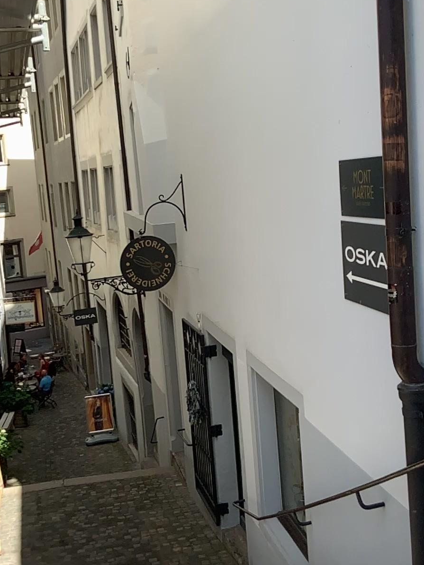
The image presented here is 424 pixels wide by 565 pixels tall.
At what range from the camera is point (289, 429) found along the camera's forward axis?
497 cm

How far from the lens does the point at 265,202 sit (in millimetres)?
4934

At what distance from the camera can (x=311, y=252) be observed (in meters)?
4.25

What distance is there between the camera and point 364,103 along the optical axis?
135 inches

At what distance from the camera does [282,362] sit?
16.1 feet

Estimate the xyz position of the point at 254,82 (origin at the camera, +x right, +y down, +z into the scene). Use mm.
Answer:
(270, -1282, 4830)

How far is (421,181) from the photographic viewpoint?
297 cm

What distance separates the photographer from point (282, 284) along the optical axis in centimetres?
474

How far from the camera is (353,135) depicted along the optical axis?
3.55 meters

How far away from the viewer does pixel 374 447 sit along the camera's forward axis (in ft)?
12.3

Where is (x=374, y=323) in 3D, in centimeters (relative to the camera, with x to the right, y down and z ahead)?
(77, 19, 359)
